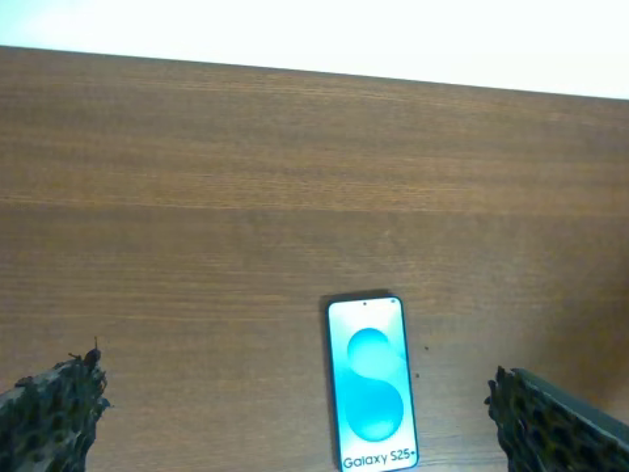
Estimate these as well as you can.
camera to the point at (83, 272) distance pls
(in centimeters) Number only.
36.8
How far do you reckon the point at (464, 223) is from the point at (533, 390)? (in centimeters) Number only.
39.0
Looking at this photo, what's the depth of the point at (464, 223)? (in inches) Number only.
17.9
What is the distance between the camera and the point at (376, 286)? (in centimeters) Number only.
42.3
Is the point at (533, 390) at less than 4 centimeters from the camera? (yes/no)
No
